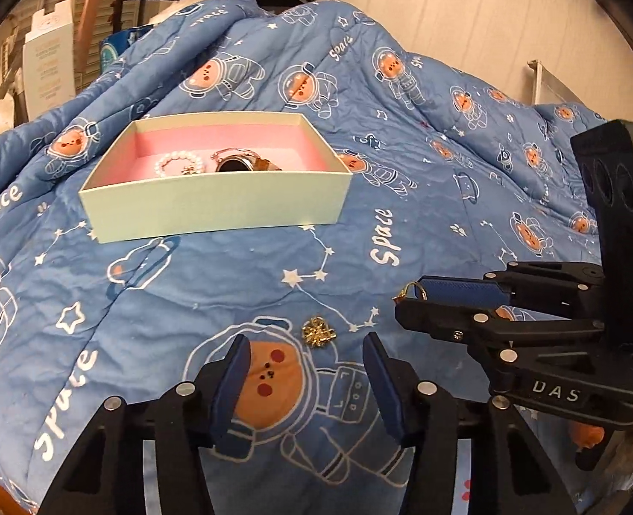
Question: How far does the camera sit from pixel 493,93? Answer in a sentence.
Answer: The camera is separated from pixel 493,93 by 48.1 centimetres.

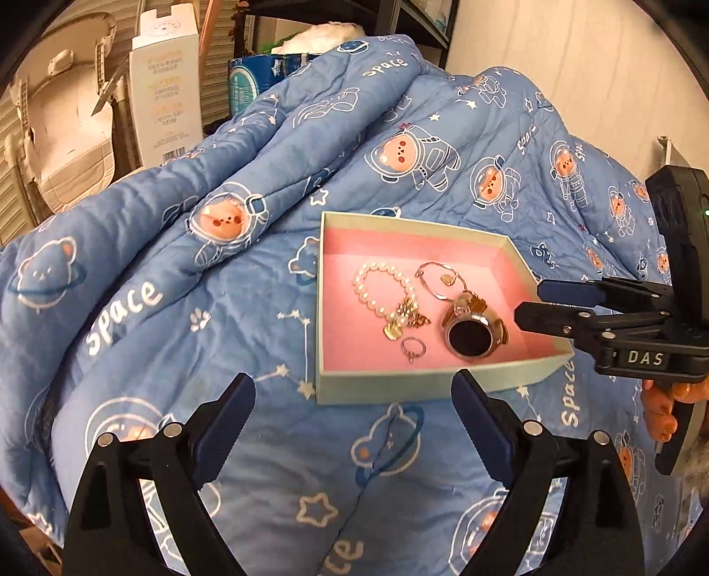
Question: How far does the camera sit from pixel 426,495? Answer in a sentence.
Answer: The camera is separated from pixel 426,495 by 13.1 centimetres.

